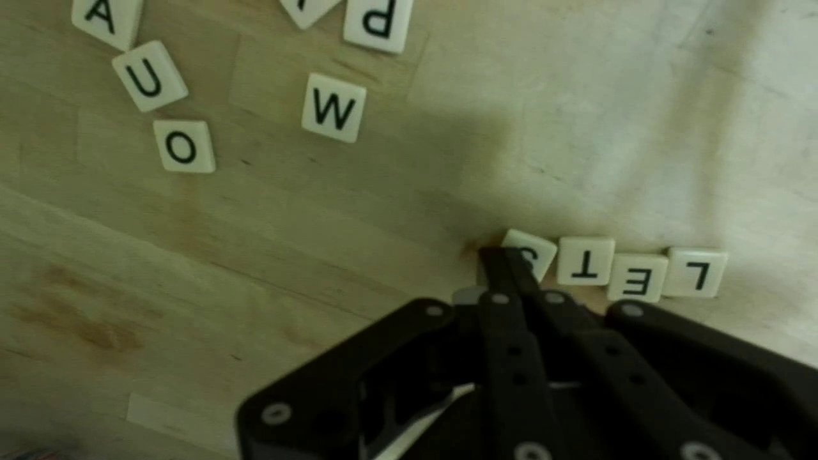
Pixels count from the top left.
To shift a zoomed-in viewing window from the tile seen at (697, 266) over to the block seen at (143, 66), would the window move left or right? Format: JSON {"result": "left"}
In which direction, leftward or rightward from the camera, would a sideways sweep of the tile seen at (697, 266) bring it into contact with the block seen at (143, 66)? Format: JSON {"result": "leftward"}
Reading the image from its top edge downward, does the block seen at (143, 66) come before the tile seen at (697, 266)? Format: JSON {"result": "yes"}
